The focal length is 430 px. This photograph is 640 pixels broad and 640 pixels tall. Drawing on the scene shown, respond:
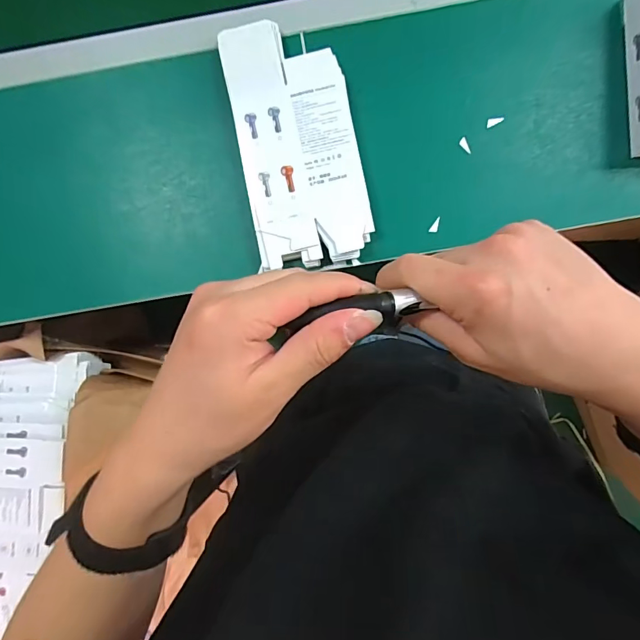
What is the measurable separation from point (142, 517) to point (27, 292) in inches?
25.11

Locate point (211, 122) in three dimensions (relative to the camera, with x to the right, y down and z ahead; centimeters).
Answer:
(-13.7, -24.8, 54.2)

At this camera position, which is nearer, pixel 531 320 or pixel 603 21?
pixel 531 320

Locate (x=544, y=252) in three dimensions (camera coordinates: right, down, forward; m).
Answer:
(0.110, -0.033, 0.211)

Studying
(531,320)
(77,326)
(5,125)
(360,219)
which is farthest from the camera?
(77,326)

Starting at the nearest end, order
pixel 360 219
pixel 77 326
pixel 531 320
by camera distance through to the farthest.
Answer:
1. pixel 531 320
2. pixel 360 219
3. pixel 77 326

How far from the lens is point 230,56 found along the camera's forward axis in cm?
52.3

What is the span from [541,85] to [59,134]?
2.105ft

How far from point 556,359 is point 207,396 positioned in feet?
0.557

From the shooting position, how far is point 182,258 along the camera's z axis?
58.5 cm

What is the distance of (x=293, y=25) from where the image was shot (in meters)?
0.537

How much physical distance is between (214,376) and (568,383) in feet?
0.569

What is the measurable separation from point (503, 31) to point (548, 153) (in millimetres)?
161

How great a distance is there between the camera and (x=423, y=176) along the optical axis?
555 millimetres

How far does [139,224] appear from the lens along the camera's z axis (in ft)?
1.927

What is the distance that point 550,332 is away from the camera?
0.206 metres

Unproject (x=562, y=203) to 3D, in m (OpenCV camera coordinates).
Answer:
(0.318, -0.152, 0.565)

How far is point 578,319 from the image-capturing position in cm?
20.4

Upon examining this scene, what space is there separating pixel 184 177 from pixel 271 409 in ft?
1.472

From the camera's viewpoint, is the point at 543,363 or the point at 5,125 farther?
the point at 5,125

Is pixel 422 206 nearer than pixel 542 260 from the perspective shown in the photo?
No

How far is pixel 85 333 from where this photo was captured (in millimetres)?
724

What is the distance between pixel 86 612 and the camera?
261 mm
